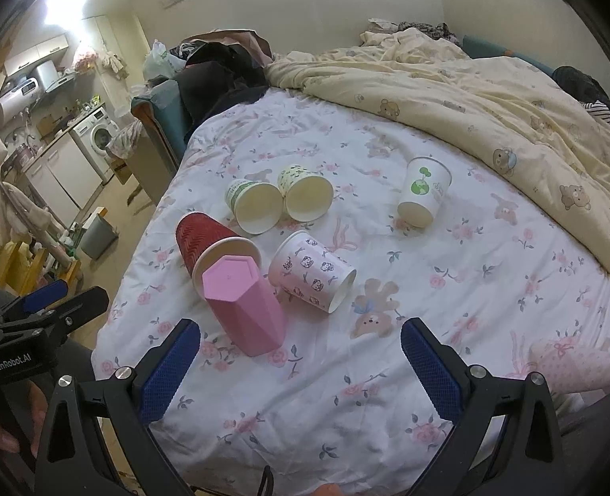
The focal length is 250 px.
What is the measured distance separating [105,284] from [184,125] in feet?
3.437

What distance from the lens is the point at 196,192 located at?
1.377 feet

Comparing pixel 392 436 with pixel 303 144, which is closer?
pixel 392 436

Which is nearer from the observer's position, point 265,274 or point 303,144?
point 265,274

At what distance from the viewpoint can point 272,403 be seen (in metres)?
0.193

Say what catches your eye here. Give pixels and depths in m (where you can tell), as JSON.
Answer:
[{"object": "floral bed sheet", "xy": [449, 304], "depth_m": 0.229}, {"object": "pink hexagonal cup", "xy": [246, 309], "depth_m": 0.187}, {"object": "pink kitten-print cup", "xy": [314, 271], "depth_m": 0.232}, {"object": "cream bear-print quilt", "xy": [488, 90]}, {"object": "red ribbed cup", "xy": [202, 236], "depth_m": 0.256}]

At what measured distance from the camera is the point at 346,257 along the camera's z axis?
300 millimetres

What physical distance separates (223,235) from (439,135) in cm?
44.9

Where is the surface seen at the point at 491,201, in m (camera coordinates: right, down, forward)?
(0.291, -0.074, 0.295)

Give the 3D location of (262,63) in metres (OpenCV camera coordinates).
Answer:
(-0.214, -0.952, 0.989)

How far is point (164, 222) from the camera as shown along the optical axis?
37.1cm

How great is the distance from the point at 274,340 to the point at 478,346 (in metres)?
0.209

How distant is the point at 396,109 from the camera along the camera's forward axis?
18.01 inches

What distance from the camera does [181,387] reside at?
20.8cm

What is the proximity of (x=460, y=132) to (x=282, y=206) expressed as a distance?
363 millimetres

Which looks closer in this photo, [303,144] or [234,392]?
[234,392]

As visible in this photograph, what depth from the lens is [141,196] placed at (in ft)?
4.857

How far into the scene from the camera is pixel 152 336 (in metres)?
0.250
